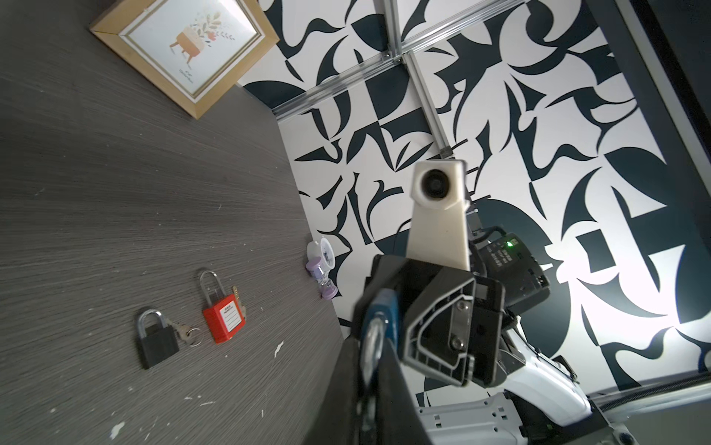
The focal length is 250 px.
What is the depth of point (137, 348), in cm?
24.3
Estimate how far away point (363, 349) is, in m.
0.084
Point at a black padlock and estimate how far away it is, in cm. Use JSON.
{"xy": [156, 343], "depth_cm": 25.0}
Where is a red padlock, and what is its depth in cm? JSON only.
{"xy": [226, 320], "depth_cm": 32.4}
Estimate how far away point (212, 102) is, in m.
0.419
